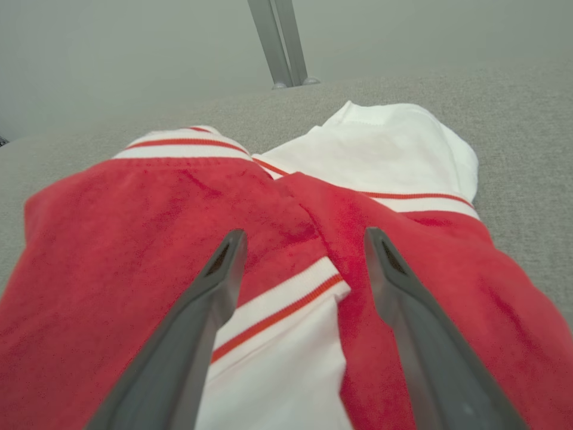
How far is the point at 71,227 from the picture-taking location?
0.344ft

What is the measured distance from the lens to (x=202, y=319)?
73mm

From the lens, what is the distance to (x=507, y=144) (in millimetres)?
183

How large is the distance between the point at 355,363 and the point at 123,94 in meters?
0.85

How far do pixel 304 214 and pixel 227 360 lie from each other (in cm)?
6.4

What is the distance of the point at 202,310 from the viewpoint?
7.5 cm

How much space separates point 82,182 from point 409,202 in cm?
13.8

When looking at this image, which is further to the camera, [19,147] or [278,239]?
[19,147]

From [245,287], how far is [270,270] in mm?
12

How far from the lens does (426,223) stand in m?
0.13

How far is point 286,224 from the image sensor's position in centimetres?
12.3

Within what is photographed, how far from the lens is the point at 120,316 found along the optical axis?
10.5 centimetres

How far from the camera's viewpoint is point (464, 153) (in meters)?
0.16

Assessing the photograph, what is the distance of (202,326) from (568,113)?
26.2 centimetres

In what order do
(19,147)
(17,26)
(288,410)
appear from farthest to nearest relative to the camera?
1. (17,26)
2. (19,147)
3. (288,410)

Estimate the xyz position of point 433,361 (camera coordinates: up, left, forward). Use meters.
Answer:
(-0.032, -0.032, 0.062)

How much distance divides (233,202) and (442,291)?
0.08 metres

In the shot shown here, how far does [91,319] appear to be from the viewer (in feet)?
0.34

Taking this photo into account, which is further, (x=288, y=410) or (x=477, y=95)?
(x=477, y=95)

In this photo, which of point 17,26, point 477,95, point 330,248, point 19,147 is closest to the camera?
point 330,248

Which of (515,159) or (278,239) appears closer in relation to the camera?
(278,239)

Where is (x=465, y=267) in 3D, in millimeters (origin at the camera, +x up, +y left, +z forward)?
(-19, -63, 102)

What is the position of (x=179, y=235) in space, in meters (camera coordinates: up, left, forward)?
(-0.008, 0.040, 0.113)
